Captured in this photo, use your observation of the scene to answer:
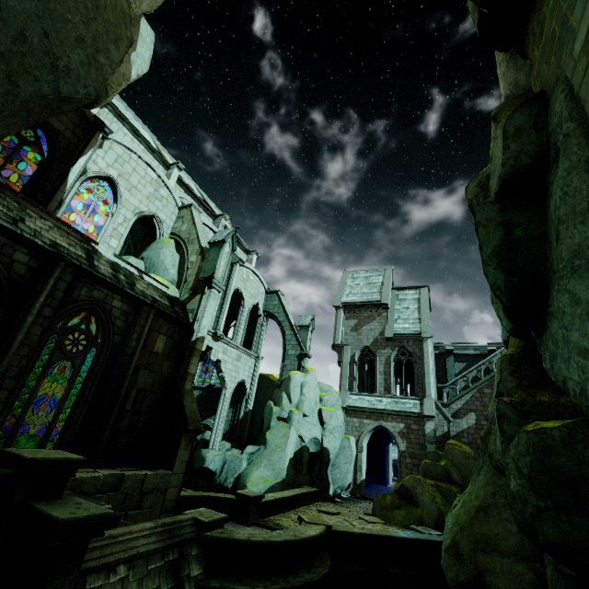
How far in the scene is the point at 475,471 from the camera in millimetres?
11484

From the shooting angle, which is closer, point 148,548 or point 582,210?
point 582,210

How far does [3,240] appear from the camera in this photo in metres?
8.02

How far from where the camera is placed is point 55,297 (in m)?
8.85

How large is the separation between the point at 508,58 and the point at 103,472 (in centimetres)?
1734

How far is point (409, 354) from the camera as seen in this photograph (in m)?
28.3

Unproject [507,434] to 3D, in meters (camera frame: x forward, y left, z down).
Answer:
(7.97, -5.76, 3.80)

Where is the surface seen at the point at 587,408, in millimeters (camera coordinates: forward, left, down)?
(5465, -5439, 2109)

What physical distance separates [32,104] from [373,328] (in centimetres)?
2622

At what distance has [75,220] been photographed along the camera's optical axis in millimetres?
25328

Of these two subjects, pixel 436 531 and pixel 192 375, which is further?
pixel 436 531

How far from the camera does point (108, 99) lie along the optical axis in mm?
11453

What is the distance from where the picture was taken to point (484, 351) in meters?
26.0

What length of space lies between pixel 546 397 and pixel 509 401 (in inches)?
36.6

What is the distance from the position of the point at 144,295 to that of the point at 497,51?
48.2ft

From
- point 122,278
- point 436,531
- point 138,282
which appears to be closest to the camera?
point 122,278

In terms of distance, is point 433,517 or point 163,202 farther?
point 163,202

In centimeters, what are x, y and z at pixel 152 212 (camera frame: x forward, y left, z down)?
(1700, 821, -475)

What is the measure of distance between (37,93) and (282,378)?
2068 centimetres

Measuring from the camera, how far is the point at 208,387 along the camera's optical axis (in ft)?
85.7

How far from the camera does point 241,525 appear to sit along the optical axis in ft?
37.8

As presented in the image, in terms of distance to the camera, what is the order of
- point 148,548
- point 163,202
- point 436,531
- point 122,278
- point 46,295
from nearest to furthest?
point 148,548
point 46,295
point 122,278
point 436,531
point 163,202

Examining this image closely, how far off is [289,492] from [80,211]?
27.2m
